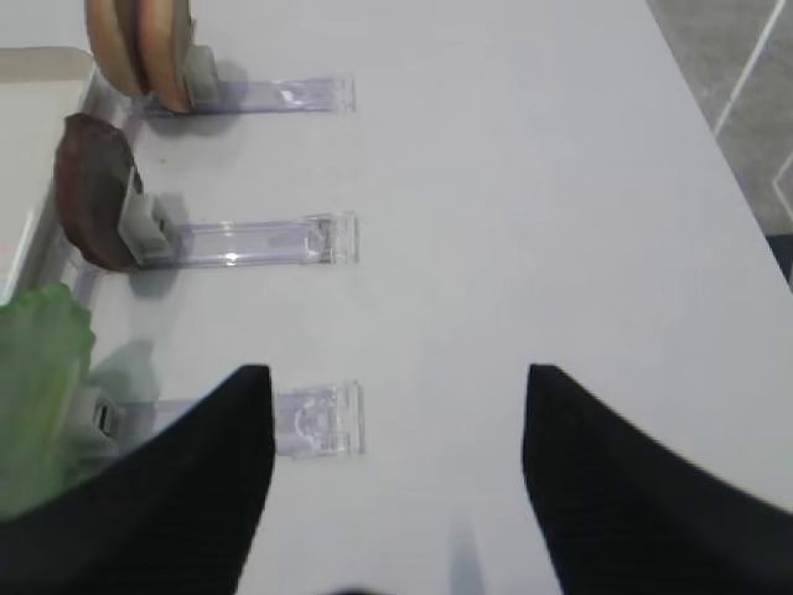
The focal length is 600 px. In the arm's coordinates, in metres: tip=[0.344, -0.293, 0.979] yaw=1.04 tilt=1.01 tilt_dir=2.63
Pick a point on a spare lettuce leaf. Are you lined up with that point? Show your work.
Spare lettuce leaf: at (37, 386)
Where the gripper would land if it went straight down: (405, 586)
Error right in the image ~ -0.159 m
Error up in the image ~ 0.067 m
Image right, in the arm's axes = (cos(yaw), sin(yaw)) = (cos(1.04), sin(1.04)) = (0.506, 0.862)
Image up, in the arm's axes = (-sin(yaw), cos(yaw)) = (-0.862, 0.506)
Move = error right * image right + error up * image up = -0.159 * (0.506, 0.862) + 0.067 * (-0.862, 0.506) = (-0.138, -0.103) m
New position = tip + move = (0.344, -0.293) + (-0.138, -0.103) = (0.206, -0.396) m
Distance to move = sqrt((-0.138)**2 + (-0.103)**2) = 0.172 m
Lined up (within 0.02 m)? 0.172 >= 0.02, so no
